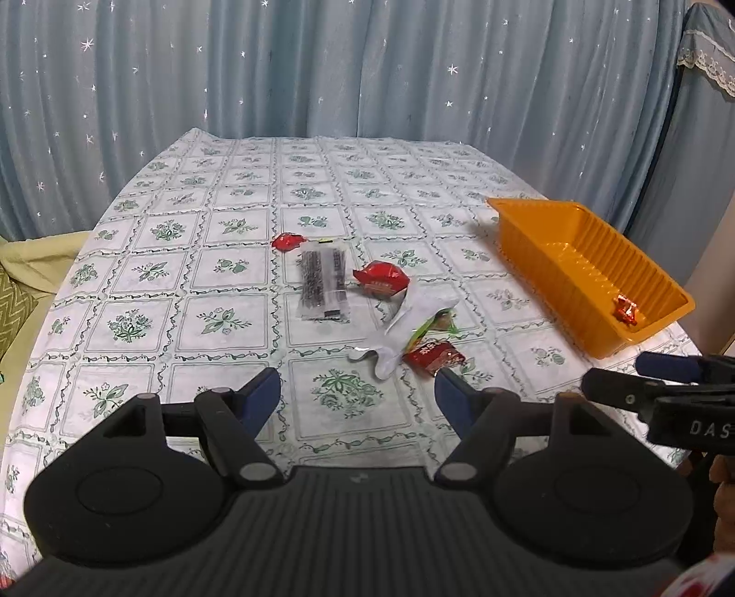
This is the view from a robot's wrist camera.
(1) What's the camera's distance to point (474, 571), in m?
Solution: about 0.035 meters
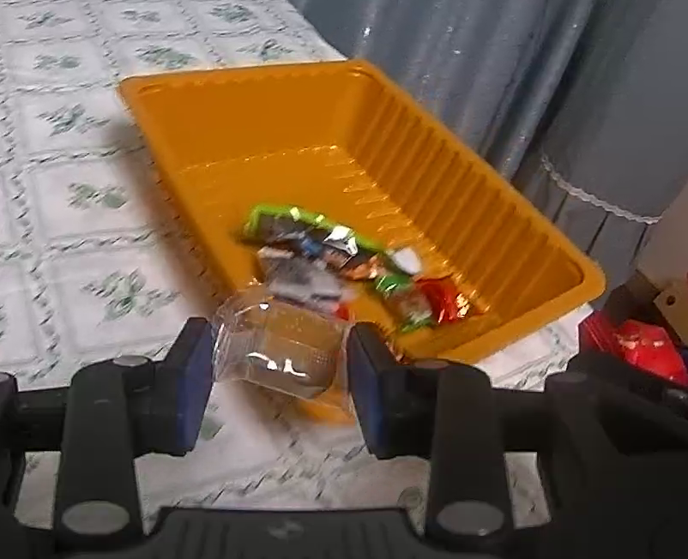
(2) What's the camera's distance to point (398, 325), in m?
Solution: about 0.386 meters
